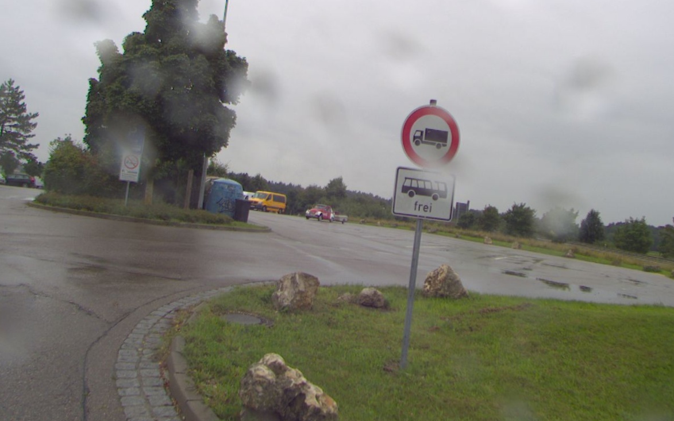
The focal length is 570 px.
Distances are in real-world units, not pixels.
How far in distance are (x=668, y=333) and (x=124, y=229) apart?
39.5 feet

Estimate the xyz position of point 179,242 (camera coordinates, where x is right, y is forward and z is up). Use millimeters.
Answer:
(-3524, 12819, -694)

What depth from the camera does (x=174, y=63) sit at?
17.6 metres

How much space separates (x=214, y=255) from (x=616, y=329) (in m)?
7.37

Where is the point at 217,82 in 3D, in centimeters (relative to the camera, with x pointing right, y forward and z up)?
(-392, 1866, 405)

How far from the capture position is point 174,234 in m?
14.9

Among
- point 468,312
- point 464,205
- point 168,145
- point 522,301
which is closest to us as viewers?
point 464,205

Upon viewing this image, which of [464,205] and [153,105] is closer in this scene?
[464,205]

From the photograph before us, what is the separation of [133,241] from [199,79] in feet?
24.5

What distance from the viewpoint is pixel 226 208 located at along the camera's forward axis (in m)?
23.2

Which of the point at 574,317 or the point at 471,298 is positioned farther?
the point at 471,298

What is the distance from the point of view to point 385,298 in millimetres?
8347

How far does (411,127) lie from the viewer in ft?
17.4

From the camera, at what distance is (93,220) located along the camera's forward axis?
640 inches

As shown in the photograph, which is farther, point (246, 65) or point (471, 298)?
point (246, 65)

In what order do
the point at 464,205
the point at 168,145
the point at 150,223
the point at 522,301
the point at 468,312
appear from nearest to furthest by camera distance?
the point at 464,205
the point at 468,312
the point at 522,301
the point at 150,223
the point at 168,145

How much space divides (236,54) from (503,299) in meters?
13.6

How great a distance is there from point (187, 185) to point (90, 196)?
147 inches

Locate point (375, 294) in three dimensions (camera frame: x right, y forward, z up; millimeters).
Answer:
(558, 8237, -1177)

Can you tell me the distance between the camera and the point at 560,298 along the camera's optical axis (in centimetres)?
1105

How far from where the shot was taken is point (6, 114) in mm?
67145

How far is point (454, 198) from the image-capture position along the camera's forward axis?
213 inches

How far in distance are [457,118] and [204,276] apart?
16.0 ft
